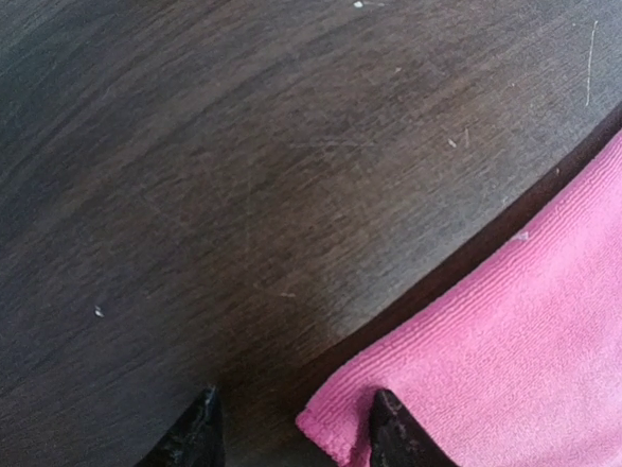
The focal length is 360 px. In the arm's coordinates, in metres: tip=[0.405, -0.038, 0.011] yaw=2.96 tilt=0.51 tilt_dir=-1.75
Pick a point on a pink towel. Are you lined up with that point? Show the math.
Pink towel: pixel (508, 368)
Going straight down, the gripper lands at: (296, 404)
Gap right in the picture ≈ 0.067 m
Gap up in the picture ≈ 0.007 m
Picture right, in the arm's axes = (cos(yaw), sin(yaw)) = (cos(2.96), sin(2.96)) = (-0.984, 0.181)
Picture up, in the arm's axes = (-sin(yaw), cos(yaw)) = (-0.181, -0.984)
Move = gap right · picture right + gap up · picture up = 0.067 · (-0.984, 0.181) + 0.007 · (-0.181, -0.984) = (-0.067, 0.005) m
Target = tip + move = (0.405, -0.038) + (-0.067, 0.005) = (0.338, -0.033) m
Distance to move = √((-0.067)² + 0.005²) = 0.067 m
Lined up (within 0.02 m)? 0.067 ≥ 0.02, so no
